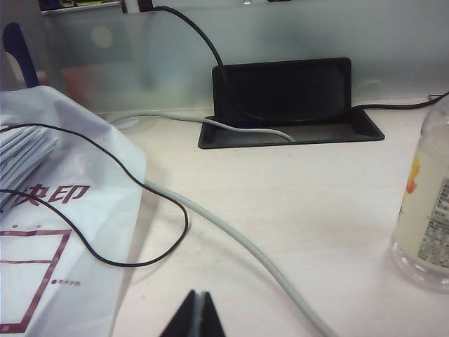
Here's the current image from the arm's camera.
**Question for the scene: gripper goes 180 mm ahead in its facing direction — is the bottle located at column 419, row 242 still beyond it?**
no

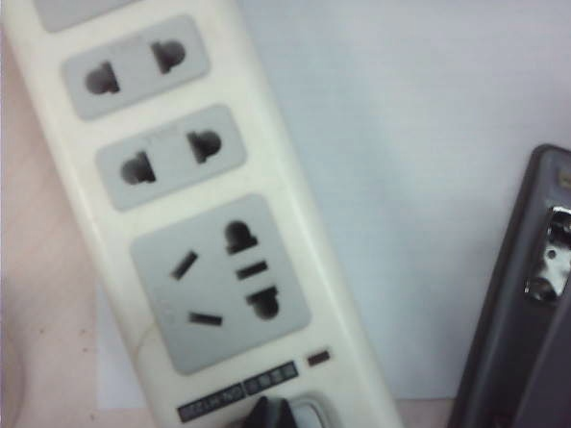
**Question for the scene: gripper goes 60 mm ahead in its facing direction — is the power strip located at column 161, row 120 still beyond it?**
no

